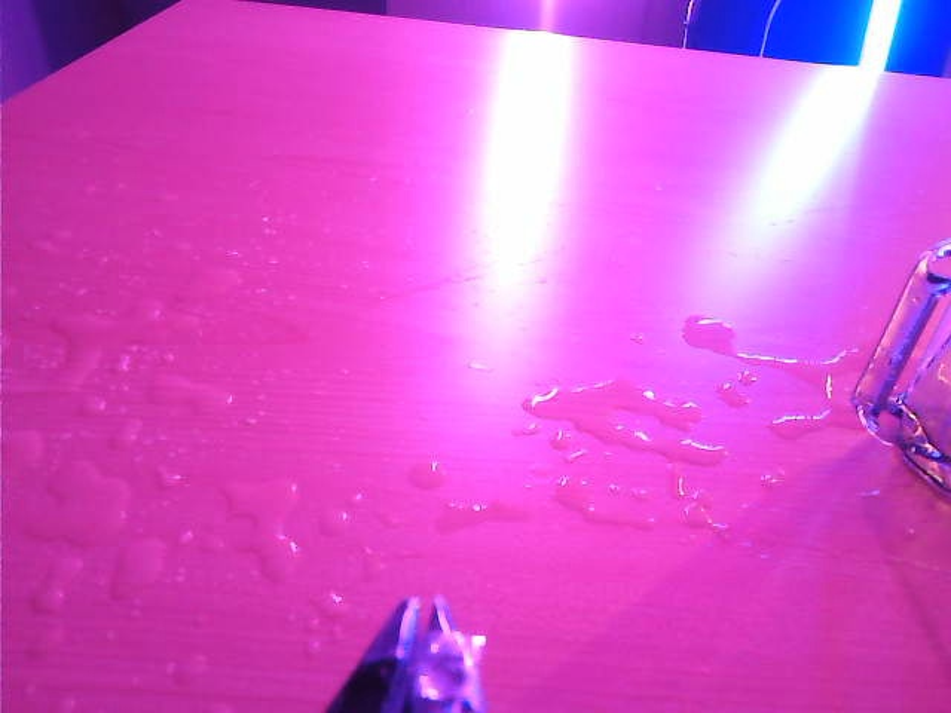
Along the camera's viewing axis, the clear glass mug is 0.278 m out.
